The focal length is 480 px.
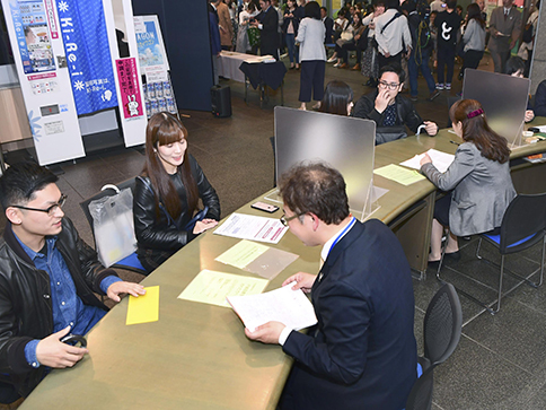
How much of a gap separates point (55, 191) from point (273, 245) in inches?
39.0

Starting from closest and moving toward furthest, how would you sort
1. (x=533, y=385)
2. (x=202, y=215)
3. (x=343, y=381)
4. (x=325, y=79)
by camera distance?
(x=343, y=381) → (x=533, y=385) → (x=202, y=215) → (x=325, y=79)

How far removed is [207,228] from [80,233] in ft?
6.61

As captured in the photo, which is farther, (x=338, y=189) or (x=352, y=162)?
(x=352, y=162)

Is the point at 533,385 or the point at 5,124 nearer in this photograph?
the point at 533,385

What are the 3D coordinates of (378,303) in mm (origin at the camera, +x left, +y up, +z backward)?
(-324, -301, -1466)

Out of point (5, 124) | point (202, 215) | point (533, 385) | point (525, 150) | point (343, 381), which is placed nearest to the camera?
point (343, 381)

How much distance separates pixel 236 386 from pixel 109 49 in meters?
4.89

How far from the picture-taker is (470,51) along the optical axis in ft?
25.8

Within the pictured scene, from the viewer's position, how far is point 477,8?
7.71m

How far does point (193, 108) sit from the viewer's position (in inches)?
312

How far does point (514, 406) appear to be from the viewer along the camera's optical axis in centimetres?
234

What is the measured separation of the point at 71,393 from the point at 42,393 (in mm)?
92

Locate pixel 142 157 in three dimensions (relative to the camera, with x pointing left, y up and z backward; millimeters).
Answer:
(1575, 574, -5917)

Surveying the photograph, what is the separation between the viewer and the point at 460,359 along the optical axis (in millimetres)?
2660

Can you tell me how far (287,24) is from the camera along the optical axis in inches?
433

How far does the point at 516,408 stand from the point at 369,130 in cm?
156

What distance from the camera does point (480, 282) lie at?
11.0ft

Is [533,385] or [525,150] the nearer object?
[533,385]

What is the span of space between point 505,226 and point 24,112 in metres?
5.49

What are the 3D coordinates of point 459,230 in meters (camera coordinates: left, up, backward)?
(-1.23, -0.17, -3.11)

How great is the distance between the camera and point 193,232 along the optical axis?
2610 mm

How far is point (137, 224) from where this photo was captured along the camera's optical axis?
8.57ft
